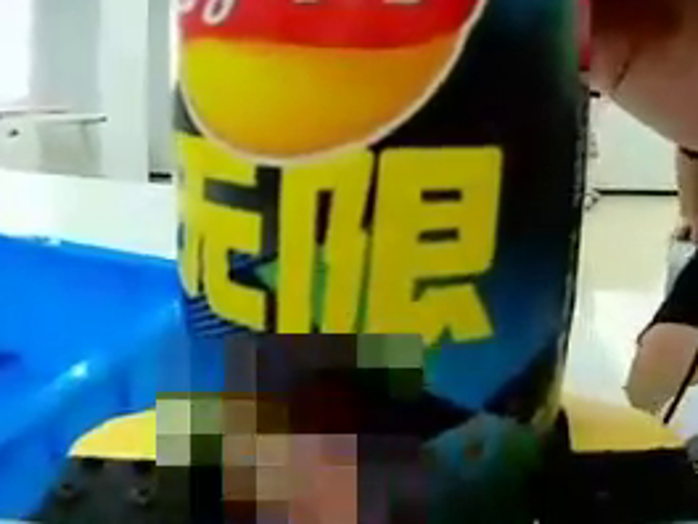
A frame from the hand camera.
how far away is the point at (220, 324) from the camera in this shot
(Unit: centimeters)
The point at (220, 324) sits about 7.0cm away.
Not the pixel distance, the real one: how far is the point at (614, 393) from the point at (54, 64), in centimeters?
That's roughly 448.3cm.
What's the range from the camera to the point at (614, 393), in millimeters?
About 259mm.
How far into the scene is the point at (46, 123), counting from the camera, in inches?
About 116.8in from the camera.
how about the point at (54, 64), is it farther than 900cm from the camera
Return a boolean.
False
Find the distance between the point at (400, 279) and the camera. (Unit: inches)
I'd say 2.5in.
